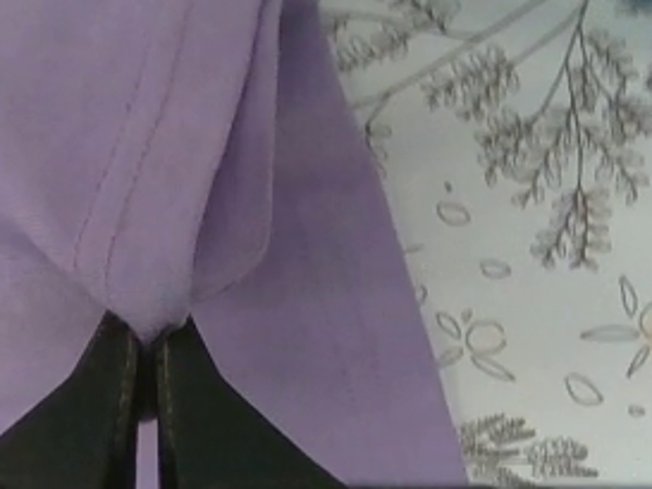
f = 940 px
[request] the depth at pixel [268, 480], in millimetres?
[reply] 80 millimetres.
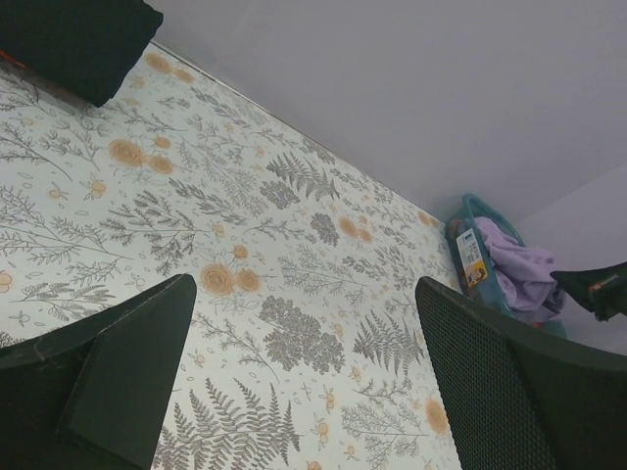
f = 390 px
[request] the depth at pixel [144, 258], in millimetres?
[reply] 387 millimetres.
